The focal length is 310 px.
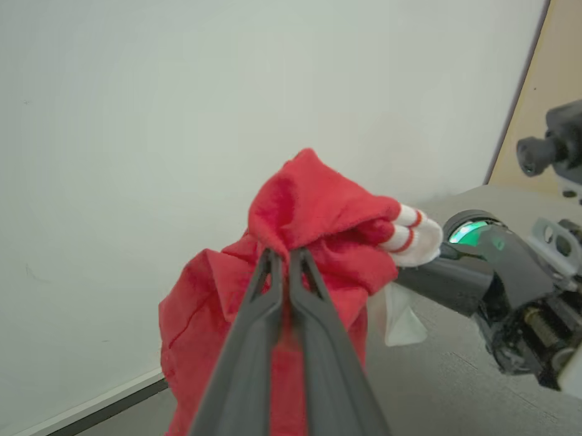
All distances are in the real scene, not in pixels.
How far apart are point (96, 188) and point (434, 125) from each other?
99.3cm

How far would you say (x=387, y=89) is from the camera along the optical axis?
0.809 metres

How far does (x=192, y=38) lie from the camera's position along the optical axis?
46.6 cm

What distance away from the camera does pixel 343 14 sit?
631 mm

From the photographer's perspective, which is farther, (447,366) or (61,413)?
(61,413)

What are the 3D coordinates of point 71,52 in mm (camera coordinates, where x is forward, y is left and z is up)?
(375, 281, 214)

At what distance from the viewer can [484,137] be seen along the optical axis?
1356mm

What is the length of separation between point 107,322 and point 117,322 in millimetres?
17

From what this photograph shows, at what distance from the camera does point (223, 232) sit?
0.632 meters

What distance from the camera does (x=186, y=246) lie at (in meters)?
0.584

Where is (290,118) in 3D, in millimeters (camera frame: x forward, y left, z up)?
(643, 1, 208)

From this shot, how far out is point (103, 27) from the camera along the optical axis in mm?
388

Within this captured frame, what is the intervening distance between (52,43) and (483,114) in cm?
139.8

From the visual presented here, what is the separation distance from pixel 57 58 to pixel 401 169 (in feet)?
2.967

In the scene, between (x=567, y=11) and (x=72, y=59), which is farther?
(x=567, y=11)

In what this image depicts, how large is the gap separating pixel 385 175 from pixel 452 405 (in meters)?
0.662

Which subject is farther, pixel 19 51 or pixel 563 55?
pixel 563 55

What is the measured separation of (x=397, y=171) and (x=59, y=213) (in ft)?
2.916

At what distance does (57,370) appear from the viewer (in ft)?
1.614

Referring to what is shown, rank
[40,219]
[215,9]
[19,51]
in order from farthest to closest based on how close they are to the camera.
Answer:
[215,9]
[40,219]
[19,51]

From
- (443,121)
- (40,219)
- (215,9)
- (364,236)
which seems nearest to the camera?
(364,236)

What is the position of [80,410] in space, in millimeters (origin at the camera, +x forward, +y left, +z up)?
(539, 406, -374)

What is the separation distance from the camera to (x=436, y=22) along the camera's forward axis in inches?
32.42
